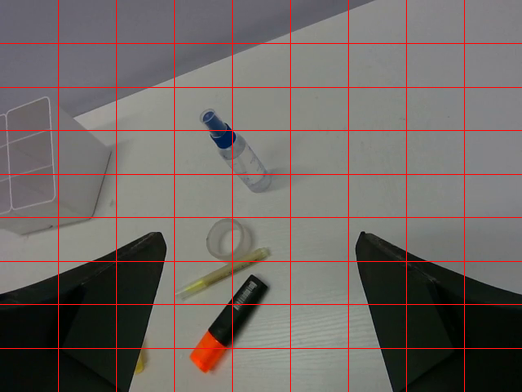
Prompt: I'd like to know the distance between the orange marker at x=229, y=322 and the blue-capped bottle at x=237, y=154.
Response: Around 0.174 m.

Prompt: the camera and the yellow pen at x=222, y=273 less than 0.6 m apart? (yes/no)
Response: Yes.

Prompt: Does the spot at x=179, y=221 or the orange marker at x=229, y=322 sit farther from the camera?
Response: The spot at x=179, y=221.

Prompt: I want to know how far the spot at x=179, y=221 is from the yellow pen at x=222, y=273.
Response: Around 0.112 m.

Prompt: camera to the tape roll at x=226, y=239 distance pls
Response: Around 0.391 m.

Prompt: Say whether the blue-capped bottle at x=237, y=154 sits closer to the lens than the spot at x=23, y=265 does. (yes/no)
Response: Yes.

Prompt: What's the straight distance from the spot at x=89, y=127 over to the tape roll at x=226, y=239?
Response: Around 0.453 m.

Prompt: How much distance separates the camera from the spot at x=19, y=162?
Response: Around 0.509 m.

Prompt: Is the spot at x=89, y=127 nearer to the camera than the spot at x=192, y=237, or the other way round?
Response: The spot at x=192, y=237.

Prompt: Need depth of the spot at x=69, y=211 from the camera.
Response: Around 0.490 m.

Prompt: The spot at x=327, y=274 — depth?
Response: Around 0.322 m.

